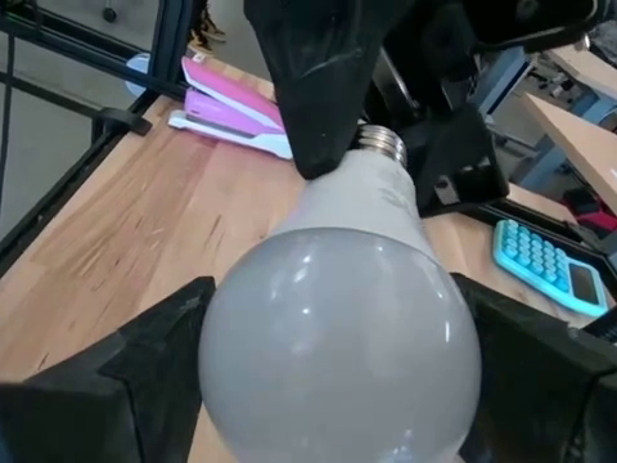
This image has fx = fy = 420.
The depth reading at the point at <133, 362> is 2.6 in.
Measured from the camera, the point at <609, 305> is 24.5 in away.
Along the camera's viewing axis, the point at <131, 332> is 2.9 in out.
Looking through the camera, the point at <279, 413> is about 2.6 in away.
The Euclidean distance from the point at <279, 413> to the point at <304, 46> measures 4.4 in.
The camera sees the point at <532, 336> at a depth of 3.0 in.
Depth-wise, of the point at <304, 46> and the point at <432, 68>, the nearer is the point at <304, 46>.
